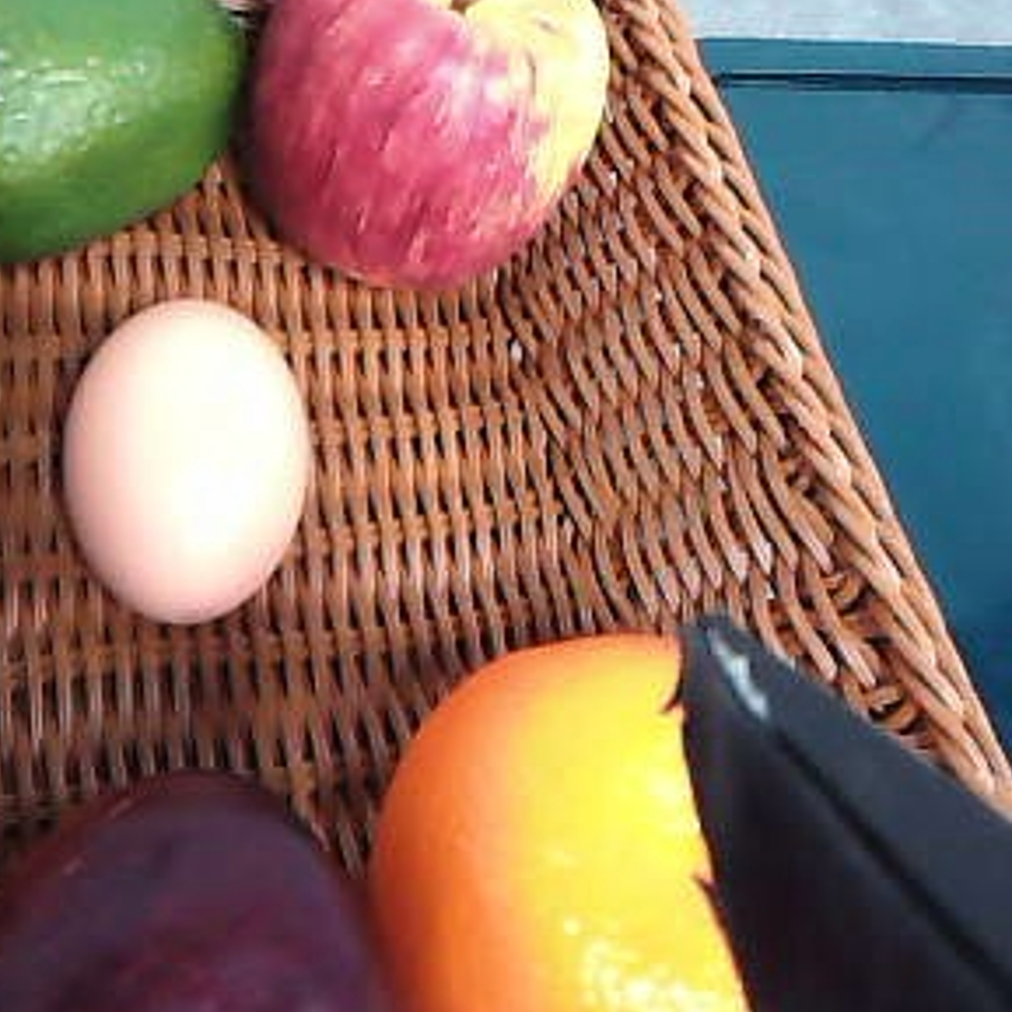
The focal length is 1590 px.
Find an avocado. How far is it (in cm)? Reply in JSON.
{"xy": [47, 96], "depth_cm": 28.6}
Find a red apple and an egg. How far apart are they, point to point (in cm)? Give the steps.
Red apple: pixel (425, 96), depth ≈ 29.5 cm
Egg: pixel (183, 456), depth ≈ 27.1 cm
Difference in the image plane ≈ 7.7 cm
Depth difference = 29.5 - 27.1 = 2.4 cm
Total distance = √(difference in the image plane² + depth difference²) = √(7.7² + 2.4²) = 8.1 cm
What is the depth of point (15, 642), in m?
0.284
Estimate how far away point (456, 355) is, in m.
0.344
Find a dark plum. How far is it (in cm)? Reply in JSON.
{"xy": [162, 978], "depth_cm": 20.2}
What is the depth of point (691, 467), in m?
0.310
